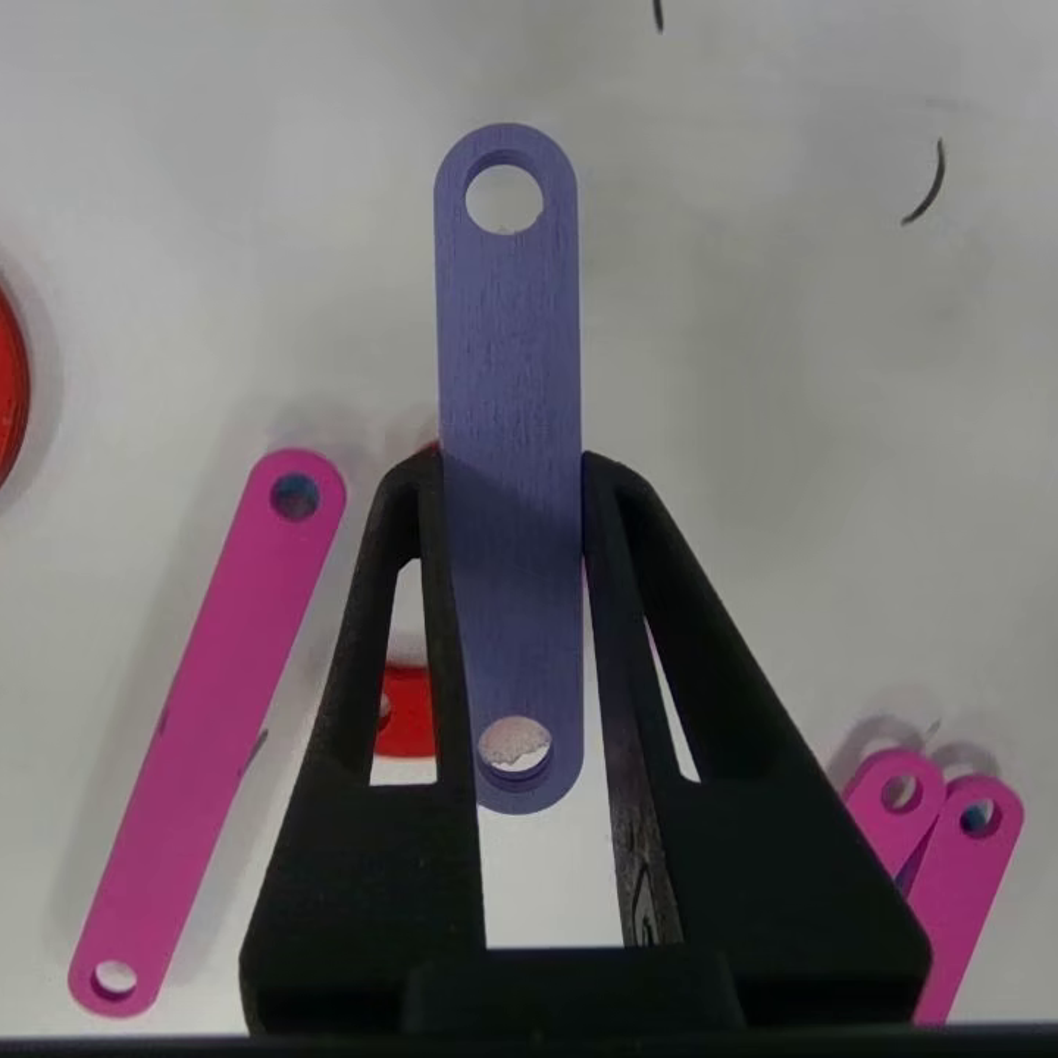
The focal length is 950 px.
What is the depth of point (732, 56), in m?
0.19
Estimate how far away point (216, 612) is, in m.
0.19
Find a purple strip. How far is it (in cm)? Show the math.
Location: (509, 384)
Edge pixels: (443, 470), (581, 467)
Span in the image = sqrt((581 - 443)^2 + (470 - 467)^2) = 138 px
Actual span ≈ 1.9 cm
Depth = focal length * actual span / span in the image = 950 * 1.9 / 138 = 13.1 cm
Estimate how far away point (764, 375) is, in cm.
19.9
